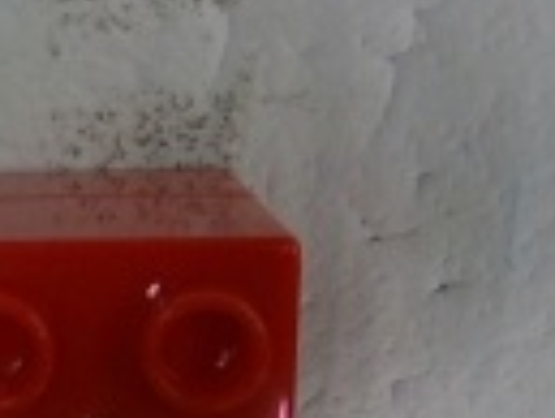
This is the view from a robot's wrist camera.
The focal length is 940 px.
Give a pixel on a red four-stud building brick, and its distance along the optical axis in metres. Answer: 101,385, 0.073 meters
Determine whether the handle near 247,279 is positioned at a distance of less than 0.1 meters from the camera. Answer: handle not visible
